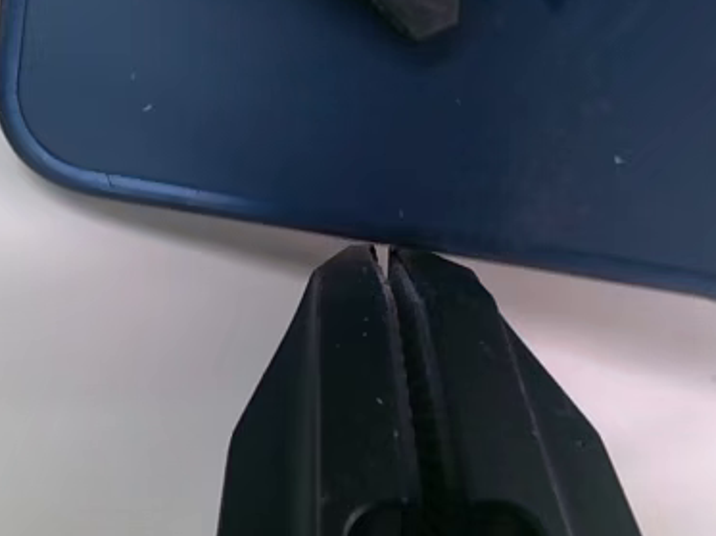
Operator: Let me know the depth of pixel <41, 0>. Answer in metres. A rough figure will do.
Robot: Estimated at 0.08 metres.
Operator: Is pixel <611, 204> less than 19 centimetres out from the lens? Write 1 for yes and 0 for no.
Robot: 1
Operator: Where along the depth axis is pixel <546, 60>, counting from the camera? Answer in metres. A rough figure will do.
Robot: About 0.10 metres from the camera.
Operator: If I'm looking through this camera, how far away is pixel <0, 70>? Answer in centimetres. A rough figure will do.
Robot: It's 9 centimetres away.
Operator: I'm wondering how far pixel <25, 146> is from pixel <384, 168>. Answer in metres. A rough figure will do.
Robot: ~0.04 metres
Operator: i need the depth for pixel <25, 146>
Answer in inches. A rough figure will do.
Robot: The depth is 3 inches.
